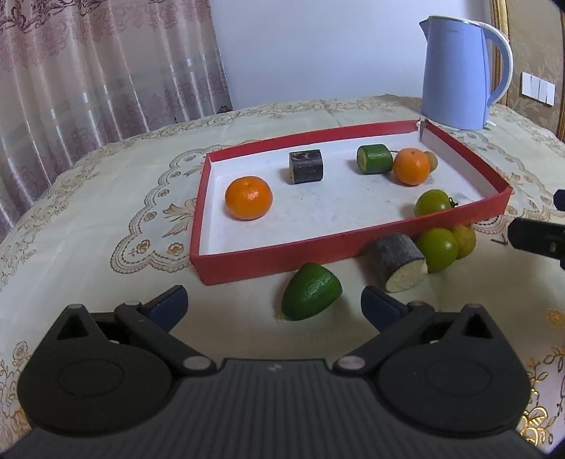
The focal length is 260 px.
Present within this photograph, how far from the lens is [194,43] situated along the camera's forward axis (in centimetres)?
98.8

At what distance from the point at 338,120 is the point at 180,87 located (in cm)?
88.8

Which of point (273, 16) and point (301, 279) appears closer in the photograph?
point (301, 279)

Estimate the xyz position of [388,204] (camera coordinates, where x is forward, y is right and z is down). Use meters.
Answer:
(0.242, 0.112, -0.018)

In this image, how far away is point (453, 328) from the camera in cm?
6.5

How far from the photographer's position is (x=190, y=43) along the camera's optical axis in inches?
38.25

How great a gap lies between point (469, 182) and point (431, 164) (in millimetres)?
56

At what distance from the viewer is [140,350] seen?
0.200ft

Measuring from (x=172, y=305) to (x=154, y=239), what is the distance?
16.0 centimetres

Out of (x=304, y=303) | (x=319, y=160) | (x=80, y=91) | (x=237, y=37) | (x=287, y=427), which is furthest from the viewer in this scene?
(x=237, y=37)

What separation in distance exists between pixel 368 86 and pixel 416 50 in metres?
0.294

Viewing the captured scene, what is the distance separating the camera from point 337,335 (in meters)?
0.152

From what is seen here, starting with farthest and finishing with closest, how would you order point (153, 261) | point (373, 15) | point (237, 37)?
point (237, 37)
point (373, 15)
point (153, 261)

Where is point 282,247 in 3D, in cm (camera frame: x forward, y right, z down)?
(17.7, 0.5, 1.6)

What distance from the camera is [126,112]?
0.811 metres

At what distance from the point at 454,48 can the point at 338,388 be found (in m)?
0.542

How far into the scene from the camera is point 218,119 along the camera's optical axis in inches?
21.57

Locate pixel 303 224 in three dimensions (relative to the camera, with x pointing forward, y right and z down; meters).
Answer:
(0.236, 0.026, 0.001)

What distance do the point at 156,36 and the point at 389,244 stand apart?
114.2 centimetres

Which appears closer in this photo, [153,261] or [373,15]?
[153,261]

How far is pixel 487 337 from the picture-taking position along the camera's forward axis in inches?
2.28

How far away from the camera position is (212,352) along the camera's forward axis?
153 mm
